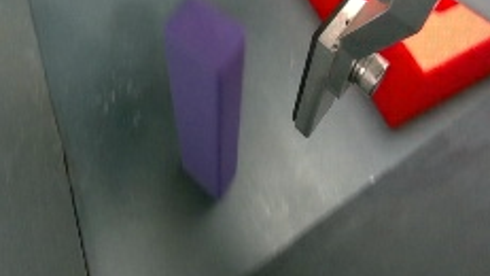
length of the block at [204, 47]:
9.8 centimeters
the block at [204, 47] - width:
3.4 centimeters
the block at [204, 47] distance from lens:
13.6 centimeters
